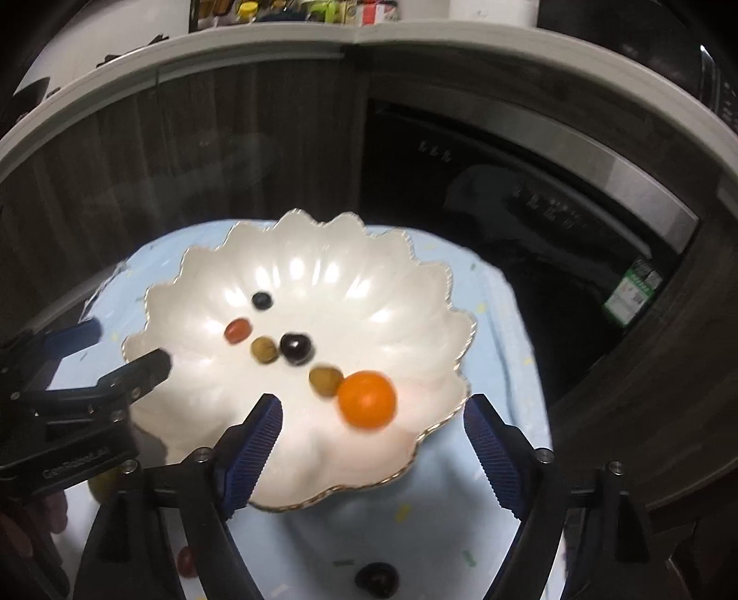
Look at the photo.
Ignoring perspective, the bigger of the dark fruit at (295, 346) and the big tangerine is the big tangerine.
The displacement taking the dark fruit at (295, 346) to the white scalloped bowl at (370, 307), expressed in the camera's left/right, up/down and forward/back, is 0.062 m right, 0.035 m up and 0.050 m forward.
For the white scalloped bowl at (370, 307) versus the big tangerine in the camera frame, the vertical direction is up.
